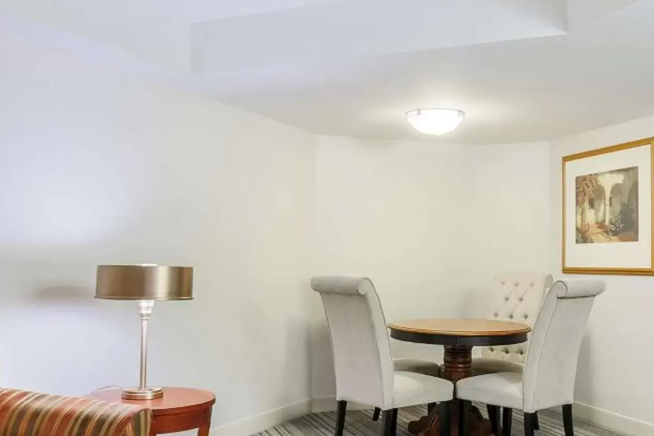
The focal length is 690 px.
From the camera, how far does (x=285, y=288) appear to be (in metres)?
4.92

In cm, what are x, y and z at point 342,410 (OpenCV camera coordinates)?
(10, 115, 399)

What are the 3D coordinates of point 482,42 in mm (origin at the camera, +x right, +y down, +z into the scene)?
(705, -773, 3119)

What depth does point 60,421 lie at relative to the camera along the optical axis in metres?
2.41

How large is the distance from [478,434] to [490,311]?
4.32 ft

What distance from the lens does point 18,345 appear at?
3162 millimetres

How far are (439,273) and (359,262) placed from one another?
28.3 inches

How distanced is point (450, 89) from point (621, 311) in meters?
2.00

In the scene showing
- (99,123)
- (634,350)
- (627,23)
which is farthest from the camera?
(634,350)

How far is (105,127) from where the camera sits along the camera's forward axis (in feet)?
12.0

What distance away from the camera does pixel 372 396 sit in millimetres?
3773

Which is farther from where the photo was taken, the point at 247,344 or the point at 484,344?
the point at 247,344

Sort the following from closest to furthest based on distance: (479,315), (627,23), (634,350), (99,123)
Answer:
(627,23)
(99,123)
(634,350)
(479,315)

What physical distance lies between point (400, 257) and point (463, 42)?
2.55 m

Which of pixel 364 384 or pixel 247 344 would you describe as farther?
pixel 247 344

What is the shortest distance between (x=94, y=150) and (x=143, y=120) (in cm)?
39

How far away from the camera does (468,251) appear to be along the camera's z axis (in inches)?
221

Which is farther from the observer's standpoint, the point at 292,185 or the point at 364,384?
the point at 292,185

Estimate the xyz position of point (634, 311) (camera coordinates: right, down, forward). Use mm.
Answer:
(2073, 637, 4432)

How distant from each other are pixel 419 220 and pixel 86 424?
11.7 feet

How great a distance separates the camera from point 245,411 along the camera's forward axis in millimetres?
4468

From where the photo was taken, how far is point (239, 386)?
443cm

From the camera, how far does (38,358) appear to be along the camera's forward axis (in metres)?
3.24
